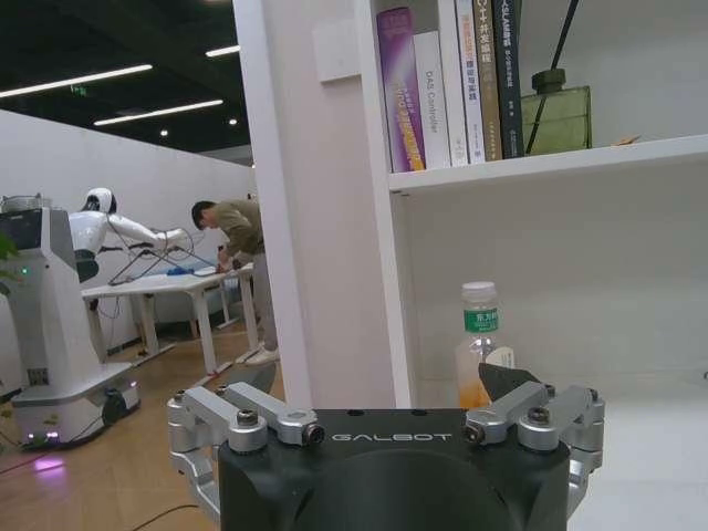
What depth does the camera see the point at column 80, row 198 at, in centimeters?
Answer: 392.1 cm.
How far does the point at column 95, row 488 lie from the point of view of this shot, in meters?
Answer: 1.918 m.
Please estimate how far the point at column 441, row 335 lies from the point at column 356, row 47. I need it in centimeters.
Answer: 51.1 cm.
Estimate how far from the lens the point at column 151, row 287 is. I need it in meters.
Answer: 3.152 m.
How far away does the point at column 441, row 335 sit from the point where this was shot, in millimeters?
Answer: 762 mm.
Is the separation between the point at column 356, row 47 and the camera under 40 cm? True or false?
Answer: False.
